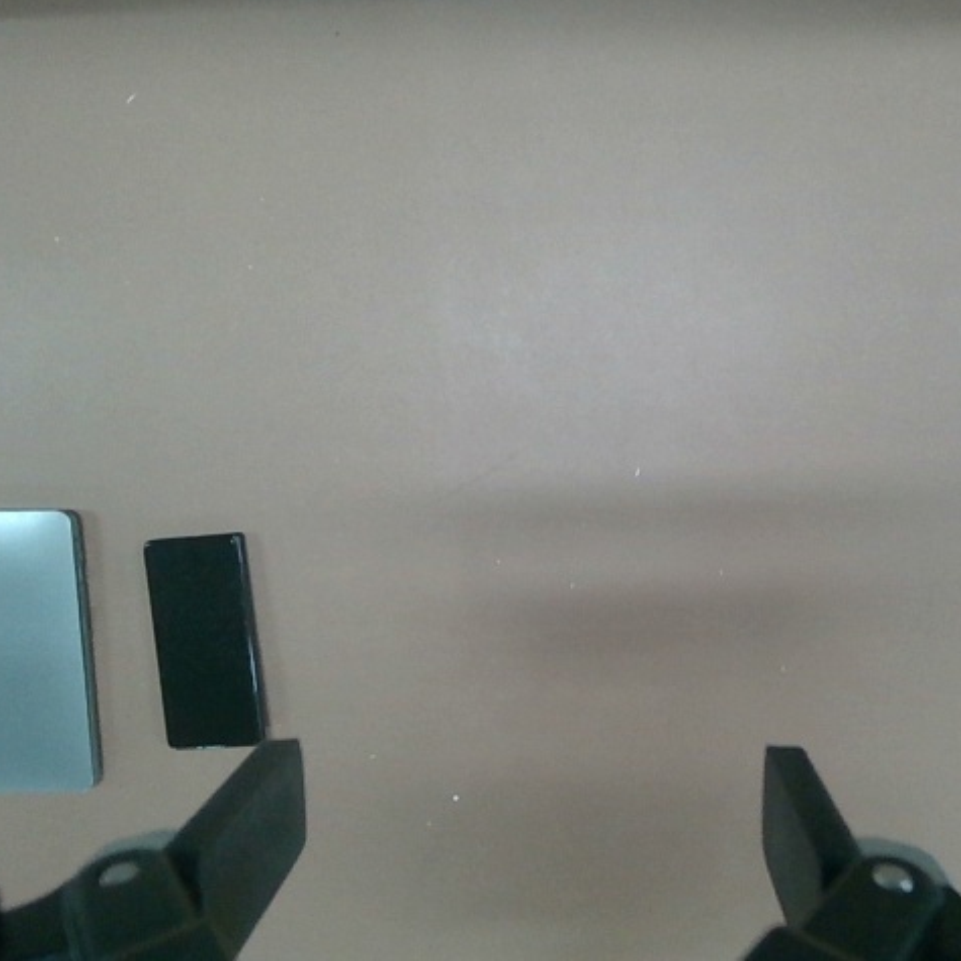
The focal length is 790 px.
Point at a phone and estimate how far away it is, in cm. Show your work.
Pixel: (199, 585)
Endpoints: (193, 537), (218, 746)
Size in the image = √((218 - 193)² + (746 - 537)²) = 210 px
Physical size ≈ 15.5 cm
Depth = focal length · physical size / size in the image = 790 · 15.5 / 210 = 58.3 cm
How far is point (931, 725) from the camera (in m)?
0.563
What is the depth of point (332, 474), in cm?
55.8
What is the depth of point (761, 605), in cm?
55.8
